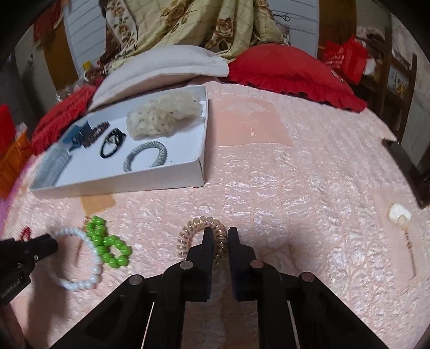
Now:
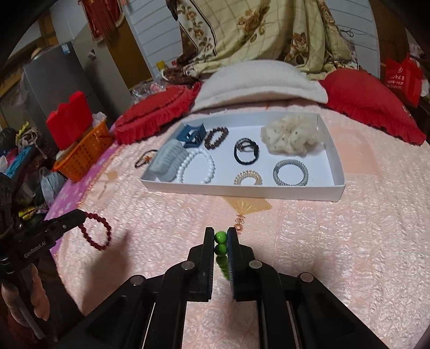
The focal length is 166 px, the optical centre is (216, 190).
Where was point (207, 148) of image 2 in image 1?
[85, 146]
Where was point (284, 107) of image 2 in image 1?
[178, 89]
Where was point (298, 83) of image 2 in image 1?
[193, 60]
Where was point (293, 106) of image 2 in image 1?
[187, 86]
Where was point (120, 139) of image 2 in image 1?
[36, 149]
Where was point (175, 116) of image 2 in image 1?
[73, 117]
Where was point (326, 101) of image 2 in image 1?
[225, 74]
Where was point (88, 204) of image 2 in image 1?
[9, 220]
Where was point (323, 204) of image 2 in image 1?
[180, 192]
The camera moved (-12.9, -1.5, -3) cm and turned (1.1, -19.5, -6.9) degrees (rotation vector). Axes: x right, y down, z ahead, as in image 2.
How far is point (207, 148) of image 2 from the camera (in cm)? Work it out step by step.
In image 1: (85, 146)
Lens distortion: too large to triangulate
Depth by eye ≈ 33.5 cm
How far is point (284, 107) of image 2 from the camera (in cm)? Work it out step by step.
In image 1: (178, 89)
Lens distortion: too large to triangulate
Depth by eye ≈ 38.3 cm
